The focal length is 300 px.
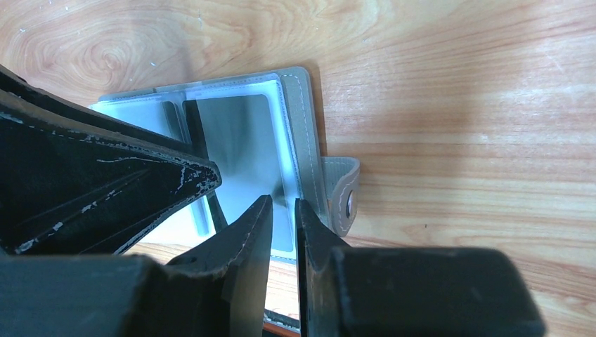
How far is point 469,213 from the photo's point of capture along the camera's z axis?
118 mm

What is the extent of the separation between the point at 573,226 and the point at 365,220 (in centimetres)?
7.4

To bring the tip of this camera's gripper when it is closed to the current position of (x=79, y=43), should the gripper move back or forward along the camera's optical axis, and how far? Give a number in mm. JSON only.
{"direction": "forward", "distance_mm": 53}

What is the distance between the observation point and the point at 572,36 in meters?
0.088

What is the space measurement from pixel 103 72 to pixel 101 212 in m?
0.126

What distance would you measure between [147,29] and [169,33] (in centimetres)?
1.7

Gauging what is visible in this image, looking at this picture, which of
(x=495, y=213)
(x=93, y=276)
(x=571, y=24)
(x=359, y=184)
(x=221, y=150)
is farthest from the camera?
(x=221, y=150)

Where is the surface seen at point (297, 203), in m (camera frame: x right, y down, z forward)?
(0.001, 0.016, 0.131)

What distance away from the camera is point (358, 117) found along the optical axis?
127mm

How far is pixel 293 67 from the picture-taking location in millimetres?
133

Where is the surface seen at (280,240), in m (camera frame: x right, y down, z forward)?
(-0.008, 0.040, 0.164)

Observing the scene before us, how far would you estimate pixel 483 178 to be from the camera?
0.112m

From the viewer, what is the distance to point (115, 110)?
0.182m

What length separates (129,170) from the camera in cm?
12.1

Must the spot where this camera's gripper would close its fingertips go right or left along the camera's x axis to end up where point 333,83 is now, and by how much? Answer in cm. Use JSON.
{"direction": "right", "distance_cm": 2.2}

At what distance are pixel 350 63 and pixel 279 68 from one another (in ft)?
0.110

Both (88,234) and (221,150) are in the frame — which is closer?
(88,234)

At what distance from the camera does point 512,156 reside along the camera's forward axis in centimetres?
10.5

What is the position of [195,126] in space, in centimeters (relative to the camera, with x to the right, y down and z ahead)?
(-5.3, -2.2, 16.0)

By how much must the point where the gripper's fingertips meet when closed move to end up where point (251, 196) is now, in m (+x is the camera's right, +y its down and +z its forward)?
(-0.017, -0.002, 0.012)

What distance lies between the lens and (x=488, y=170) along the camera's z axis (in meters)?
0.110

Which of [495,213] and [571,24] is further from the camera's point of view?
[495,213]

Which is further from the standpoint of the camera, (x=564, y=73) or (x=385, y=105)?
(x=385, y=105)

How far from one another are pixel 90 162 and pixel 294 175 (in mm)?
82

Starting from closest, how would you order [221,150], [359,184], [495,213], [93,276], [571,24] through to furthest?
[93,276] < [571,24] < [495,213] < [359,184] < [221,150]

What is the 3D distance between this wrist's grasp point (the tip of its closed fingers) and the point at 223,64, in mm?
75

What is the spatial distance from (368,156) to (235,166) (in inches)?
2.71
